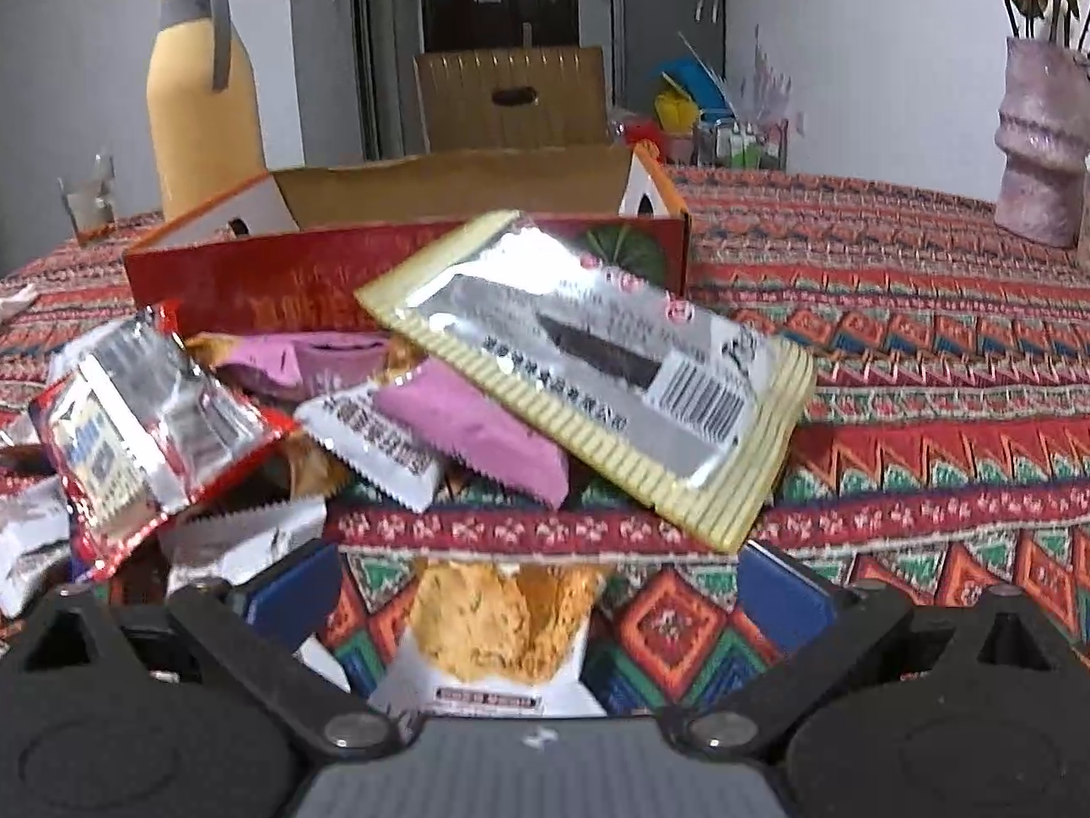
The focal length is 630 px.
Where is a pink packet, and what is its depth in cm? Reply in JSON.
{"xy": [435, 403], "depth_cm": 22.4}
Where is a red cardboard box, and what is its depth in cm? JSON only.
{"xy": [322, 231], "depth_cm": 29.8}
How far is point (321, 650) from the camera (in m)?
0.161
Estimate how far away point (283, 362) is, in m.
0.241
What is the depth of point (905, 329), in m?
0.340
